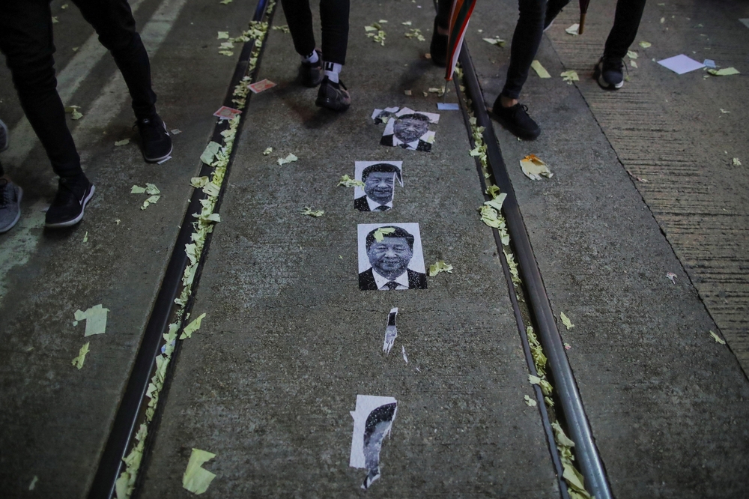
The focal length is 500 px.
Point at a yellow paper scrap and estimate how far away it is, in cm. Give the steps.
Location: (198, 473)
Endpoints: (194, 493), (201, 450)
Span in the image = sqrt((201 - 194)^2 + (493 - 450)^2) = 44 px
Real span: about 10.6 cm
Distance from the camera = focal length * real span / span in the image = 500 * 10.6 / 44 = 120.5 cm
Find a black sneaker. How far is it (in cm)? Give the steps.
Location: (516, 120)
Endpoints: (494, 105), (538, 135)
Span in the image = sqrt((538 - 494)^2 + (135 - 105)^2) = 53 px
Real span: about 21.7 cm
Distance from the camera = focal length * real span / span in the image = 500 * 21.7 / 53 = 204.7 cm
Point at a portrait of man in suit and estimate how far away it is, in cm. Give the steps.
Location: (392, 259)
Endpoints: (382, 225), (398, 289)
Span in the image = sqrt((398 - 382)^2 + (289 - 225)^2) = 66 px
Real span: about 21.3 cm
Distance from the camera = focal length * real span / span in the image = 500 * 21.3 / 66 = 161.4 cm
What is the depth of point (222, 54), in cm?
249.3
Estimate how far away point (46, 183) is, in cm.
185.2
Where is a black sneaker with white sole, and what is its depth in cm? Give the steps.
Location: (69, 202)
Endpoints: (52, 228), (85, 177)
Span in the image = sqrt((85 - 52)^2 + (228 - 177)^2) = 61 px
Real span: about 20.7 cm
Distance from the camera = focal length * real span / span in the image = 500 * 20.7 / 61 = 169.7 cm
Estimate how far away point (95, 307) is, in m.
1.52
